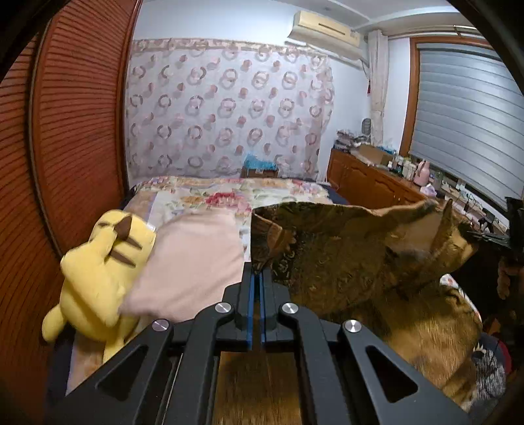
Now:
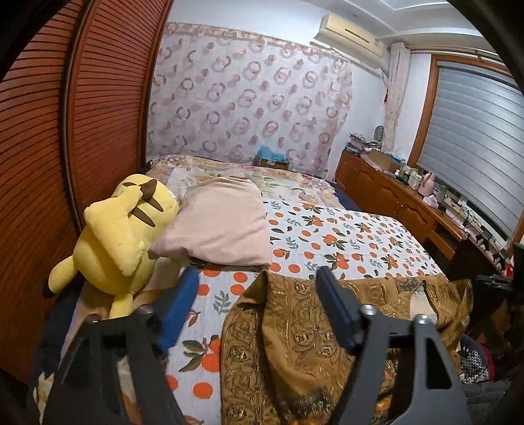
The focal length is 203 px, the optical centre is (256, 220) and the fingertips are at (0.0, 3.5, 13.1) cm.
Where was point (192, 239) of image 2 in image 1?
[158, 299]
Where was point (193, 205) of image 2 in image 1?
[159, 254]
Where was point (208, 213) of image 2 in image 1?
[175, 262]
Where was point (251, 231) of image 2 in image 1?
[224, 278]
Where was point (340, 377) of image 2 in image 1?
out of view
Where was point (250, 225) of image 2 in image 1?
[222, 271]
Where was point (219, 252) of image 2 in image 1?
[189, 310]
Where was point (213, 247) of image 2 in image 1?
[182, 306]
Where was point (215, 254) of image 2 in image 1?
[185, 313]
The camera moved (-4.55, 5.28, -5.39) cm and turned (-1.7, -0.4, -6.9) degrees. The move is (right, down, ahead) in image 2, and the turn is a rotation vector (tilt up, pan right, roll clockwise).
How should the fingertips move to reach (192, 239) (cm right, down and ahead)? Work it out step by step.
Same point in image 1: (158, 299)
Lens distortion: too large to triangulate
Estimated depth ≈ 28.8 cm
Right of the camera ≈ -9.4 cm
Down from the camera ≈ 2.8 cm
From the fingertips = (right, down, depth) - fingertips = (-9.4, 2.8, 28.8) - (0.0, 3.5, 13.1) = (-9.4, -0.7, 15.7) cm
Between the fingers? no
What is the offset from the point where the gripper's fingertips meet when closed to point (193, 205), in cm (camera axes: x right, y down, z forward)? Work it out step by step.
Same point in image 1: (159, 254)
Lens distortion: too large to triangulate
Estimated depth ≈ 35.6 cm
Right of the camera ≈ -11.5 cm
Down from the camera ≈ -2.7 cm
From the fingertips = (right, down, depth) - fingertips = (-11.5, -2.7, 35.6) - (0.0, 3.5, 13.1) = (-11.5, -6.2, 22.5) cm
Between the fingers? no
